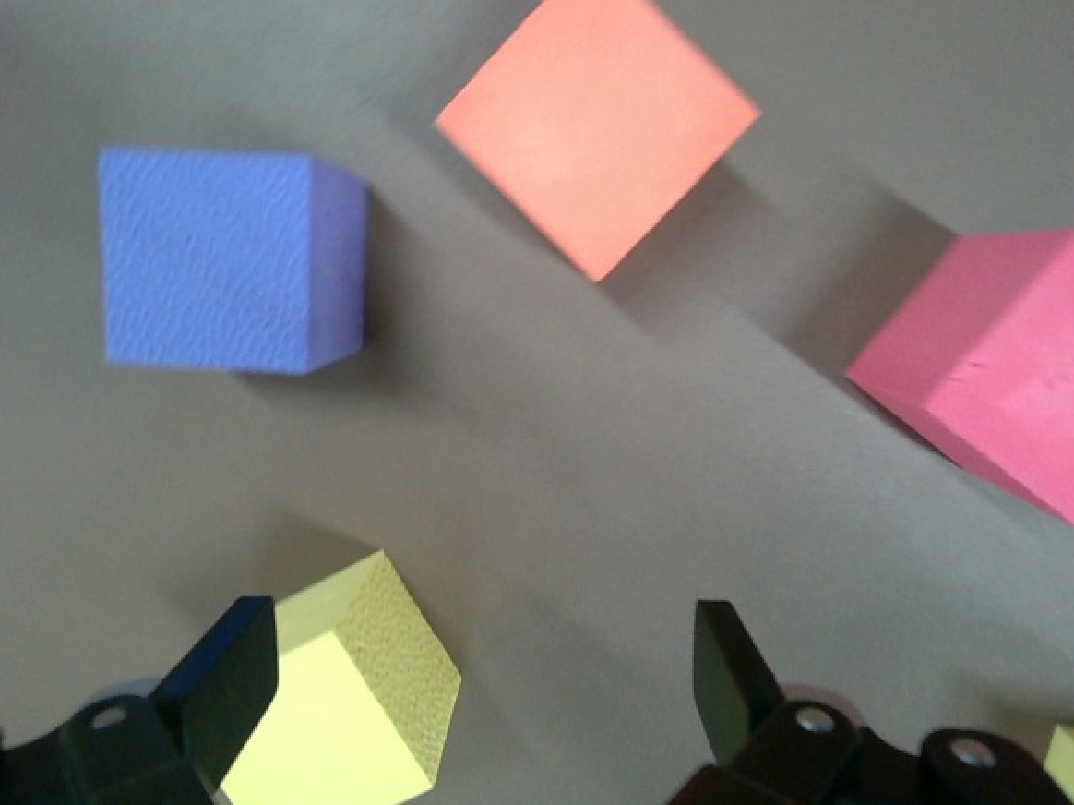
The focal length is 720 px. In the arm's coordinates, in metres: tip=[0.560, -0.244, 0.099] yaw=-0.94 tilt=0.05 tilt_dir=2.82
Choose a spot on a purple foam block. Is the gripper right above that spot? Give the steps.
Purple foam block: pixel (229, 259)
Where the gripper would land: (515, 502)
Gap right in the picture ≈ -0.074 m
Gap up in the picture ≈ 0.090 m
Picture right, in the arm's axes = (cos(yaw), sin(yaw)) = (cos(-0.94), sin(-0.94)) = (0.590, -0.808)
Picture up, in the arm's axes = (-sin(yaw), cos(yaw)) = (0.808, 0.590)
Move = gap right × picture right + gap up × picture up = -0.074 × (0.590, -0.808) + 0.090 × (0.808, 0.590) = (0.029, 0.113) m
Target = tip + move = (0.560, -0.244) + (0.029, 0.113) = (0.589, -0.131) m
Length of the move = √(0.029² + 0.113²) = 0.117 m
Lined up (within 0.02 m)? 0.117 ≥ 0.02, so no
